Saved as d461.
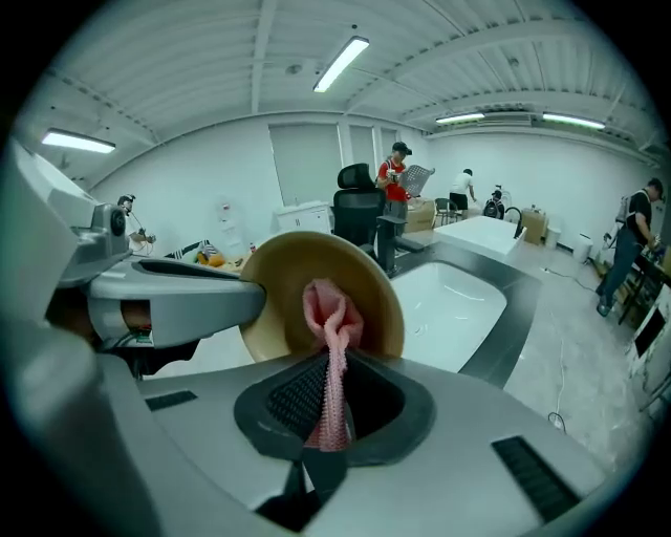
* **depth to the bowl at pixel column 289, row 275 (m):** 0.12
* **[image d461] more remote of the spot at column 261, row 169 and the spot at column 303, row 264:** spot at column 261, row 169
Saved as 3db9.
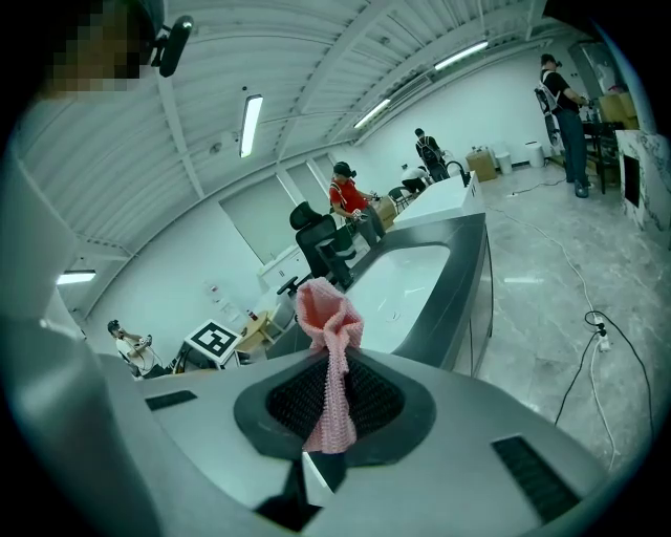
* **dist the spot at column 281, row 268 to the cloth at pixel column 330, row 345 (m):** 3.06
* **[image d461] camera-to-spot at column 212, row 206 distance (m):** 2.33
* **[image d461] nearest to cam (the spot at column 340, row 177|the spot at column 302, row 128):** spot at column 340, row 177
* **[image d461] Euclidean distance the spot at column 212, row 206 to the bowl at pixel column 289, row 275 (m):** 3.38
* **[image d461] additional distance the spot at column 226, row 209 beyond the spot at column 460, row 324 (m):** 1.92
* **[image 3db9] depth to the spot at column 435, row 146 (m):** 2.21
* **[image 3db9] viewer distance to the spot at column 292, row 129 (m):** 2.29
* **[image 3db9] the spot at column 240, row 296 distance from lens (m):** 2.87
